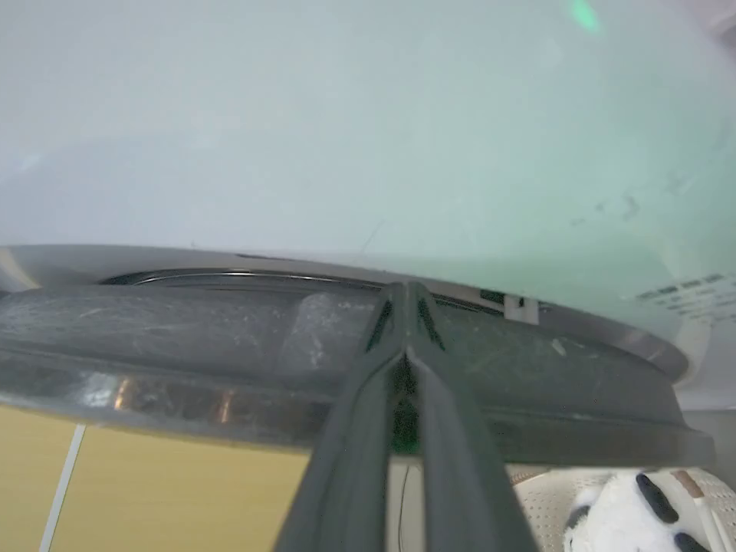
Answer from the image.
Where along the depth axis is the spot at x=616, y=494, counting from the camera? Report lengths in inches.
16.3 in
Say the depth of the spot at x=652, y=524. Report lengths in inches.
14.5 in
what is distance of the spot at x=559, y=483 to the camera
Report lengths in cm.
50.5 cm
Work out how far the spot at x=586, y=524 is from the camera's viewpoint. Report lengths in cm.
45.3 cm
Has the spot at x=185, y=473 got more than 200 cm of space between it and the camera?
no
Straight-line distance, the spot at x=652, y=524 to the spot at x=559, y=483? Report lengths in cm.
14.4 cm
